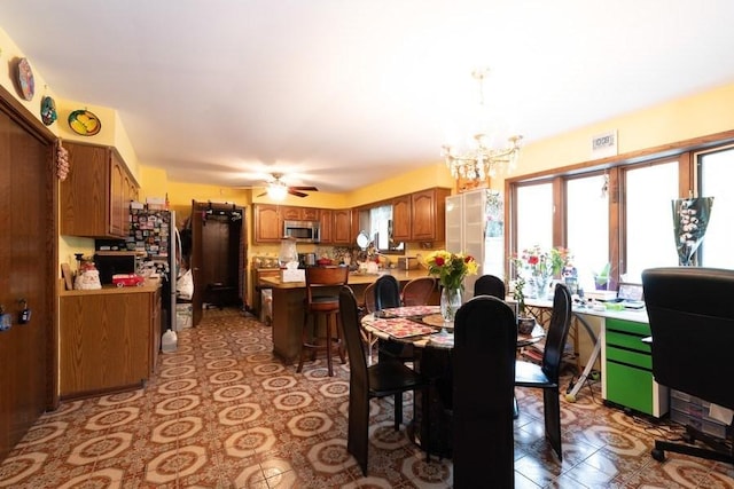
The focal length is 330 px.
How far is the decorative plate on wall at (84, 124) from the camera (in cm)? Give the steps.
Opposite edges: (67, 123), (101, 123)
Physical size ≈ 29.3 cm
Size in the image = 101 - 67 = 34 px
Depth = focal length * physical size / size in the image = 330 * 29.3 / 34 = 284.4 cm
